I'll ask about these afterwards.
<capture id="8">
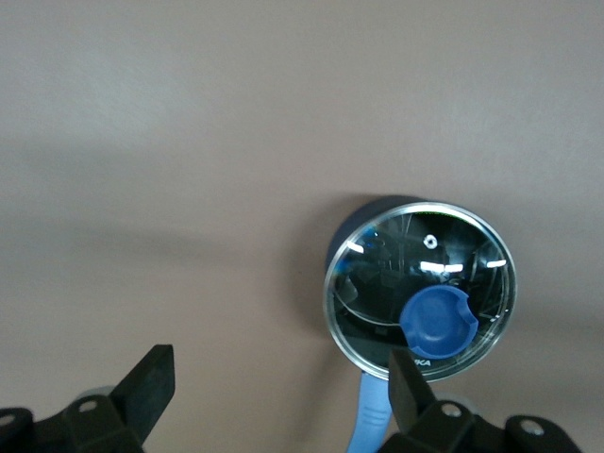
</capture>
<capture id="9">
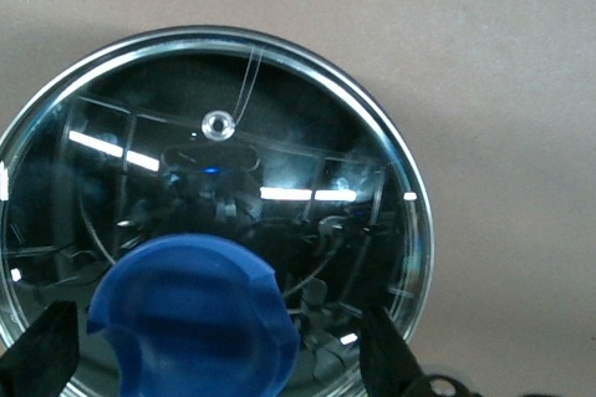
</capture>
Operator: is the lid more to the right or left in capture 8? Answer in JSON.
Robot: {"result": "right"}
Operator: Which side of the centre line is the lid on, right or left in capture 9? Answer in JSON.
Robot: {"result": "left"}
